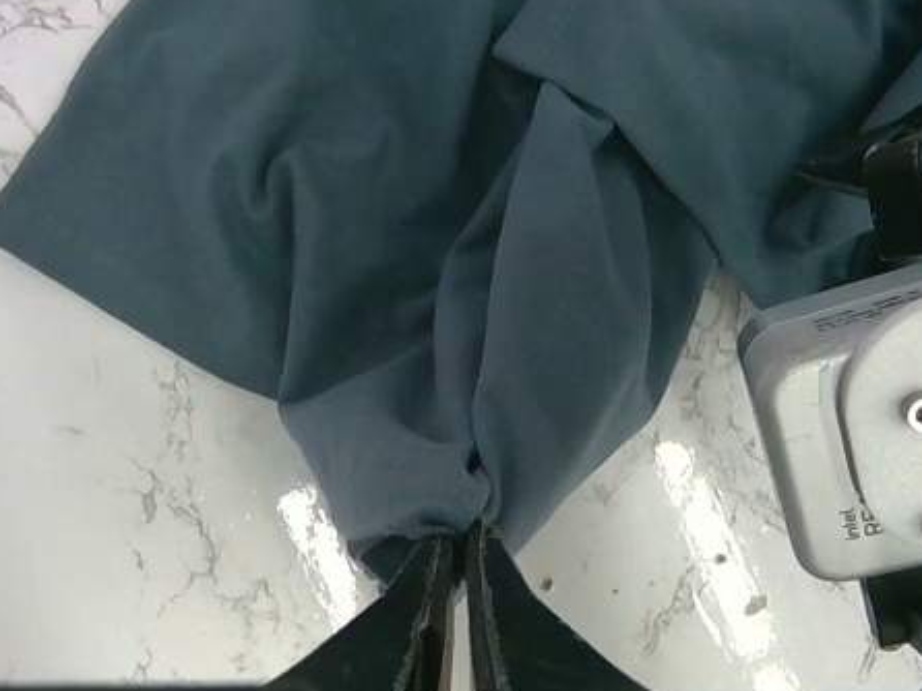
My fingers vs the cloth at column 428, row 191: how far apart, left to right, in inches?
0.5 inches to the left
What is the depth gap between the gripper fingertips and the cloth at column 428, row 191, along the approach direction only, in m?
0.180 meters
